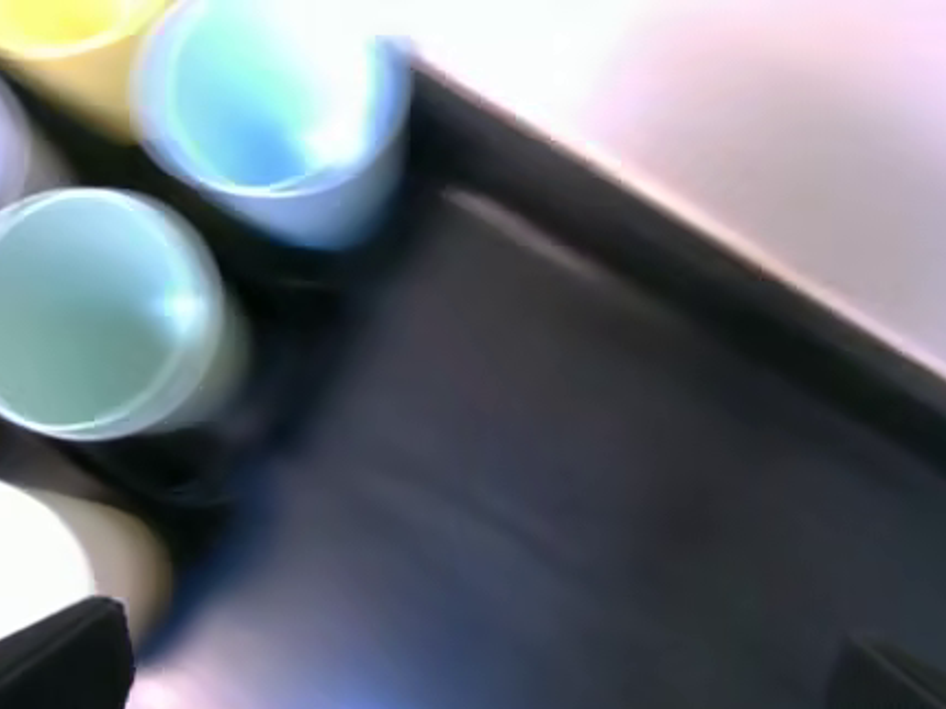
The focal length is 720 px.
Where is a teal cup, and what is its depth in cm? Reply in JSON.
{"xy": [86, 308], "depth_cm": 22.1}
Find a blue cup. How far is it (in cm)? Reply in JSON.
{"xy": [264, 99], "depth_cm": 23.4}
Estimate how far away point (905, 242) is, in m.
0.257
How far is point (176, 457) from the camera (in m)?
0.278
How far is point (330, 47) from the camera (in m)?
0.225
